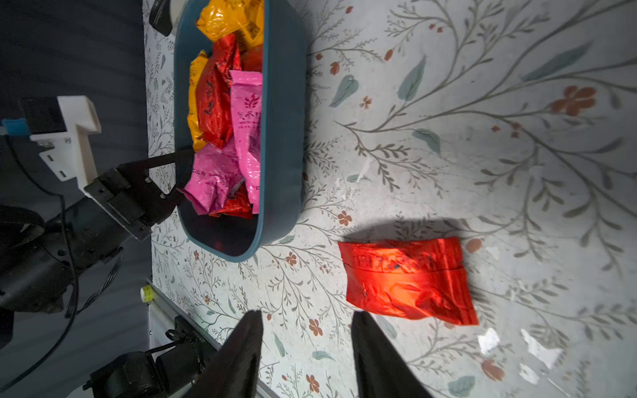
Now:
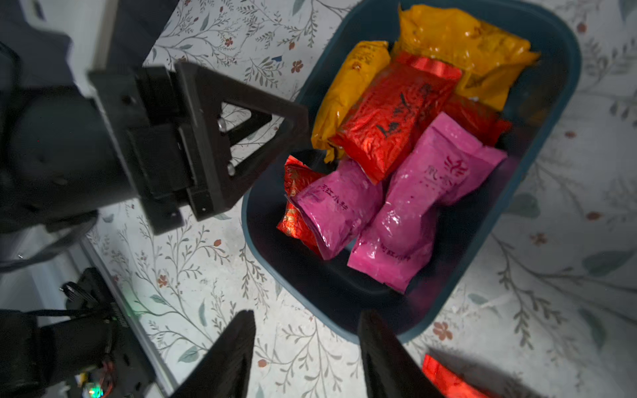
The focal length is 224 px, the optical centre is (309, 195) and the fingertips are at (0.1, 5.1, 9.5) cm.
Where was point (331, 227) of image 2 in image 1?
[202, 192]
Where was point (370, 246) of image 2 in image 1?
[251, 191]
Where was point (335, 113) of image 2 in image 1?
[192, 121]
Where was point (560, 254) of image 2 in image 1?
[383, 102]
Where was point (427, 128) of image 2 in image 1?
[231, 88]
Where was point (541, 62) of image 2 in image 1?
out of view
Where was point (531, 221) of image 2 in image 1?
[356, 94]
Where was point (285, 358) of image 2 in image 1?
[278, 304]
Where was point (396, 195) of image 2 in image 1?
[236, 145]
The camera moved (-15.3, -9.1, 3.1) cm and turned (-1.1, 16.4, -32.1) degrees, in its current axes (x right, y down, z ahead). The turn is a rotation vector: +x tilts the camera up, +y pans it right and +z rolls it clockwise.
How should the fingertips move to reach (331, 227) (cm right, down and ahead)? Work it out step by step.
Same point in image 1: (202, 192)
Lens distortion: small
Corrected for the turn = (202, 192) rotated by (1.1, -16.4, 32.1) degrees = (136, 99)
Shift in x = 136 - 331 = -195 px
Pixels from centre = 136 - 309 = -173 px
Depth = (focal length · move right - pixels from centre · move ahead) / shift = (224 · (-15.3) - (-173) · 3.1) / (-195) = (-3427.2 - (-536.3)) / (-195) = -2890.9 / (-195) = 14.8 cm
Right of the camera = (x - centre x) · depth / focal length = (331 - 309) · 14.8 / 224 = 1.5 cm
Down from the camera = (y - centre y) · depth / focal length = (227 - 195) · 14.8 / 224 = 2.1 cm
From the fingertips = (right, down, depth) - fingertips = (1.5, 2.1, 14.8) - (0.1, 5.1, 9.5) = (1.4, -3.0, 5.3) cm
Between the fingers? no
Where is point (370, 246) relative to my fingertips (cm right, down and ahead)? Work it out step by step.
Same point in image 1: (251, 191)
Lens distortion: small
Corrected for the turn = (251, 191) rotated by (1.1, -16.4, 32.1) degrees = (193, 133)
Shift in x = 193 - 370 = -177 px
Pixels from centre = 193 - 309 = -116 px
Depth = (focal length · move right - pixels from centre · move ahead) / shift = (224 · (-15.3) - (-116) · 3.1) / (-177) = (-3427.2 - (-359.6)) / (-177) = -3067.6 / (-177) = 17.3 cm
Right of the camera ≈ 4.8 cm
Down from the camera ≈ 3.7 cm
From the fingertips = (right, down, depth) - fingertips = (4.8, 3.7, 17.3) - (0.1, 5.1, 9.5) = (4.7, -1.4, 7.8) cm
Between the fingers? no
